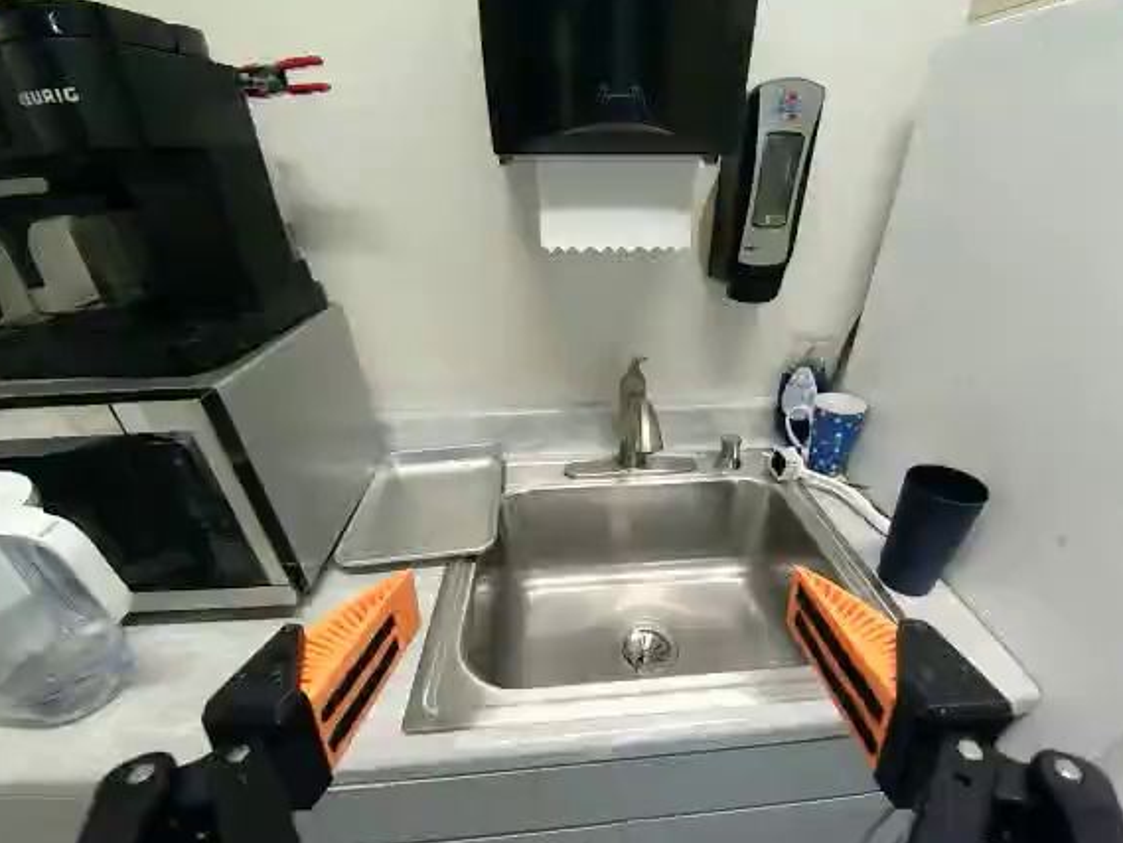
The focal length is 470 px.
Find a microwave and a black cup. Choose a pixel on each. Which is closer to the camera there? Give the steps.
Microwave: pixel (218, 482), depth ~ 50.6 cm
Black cup: pixel (942, 500), depth ~ 56.4 cm
Compare the depths: 50.6 < 56.4
Closer to the camera: microwave
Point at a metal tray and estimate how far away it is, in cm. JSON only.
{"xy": [429, 506], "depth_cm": 82.4}
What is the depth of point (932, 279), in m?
0.678
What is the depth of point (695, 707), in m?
0.526
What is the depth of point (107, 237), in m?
0.510
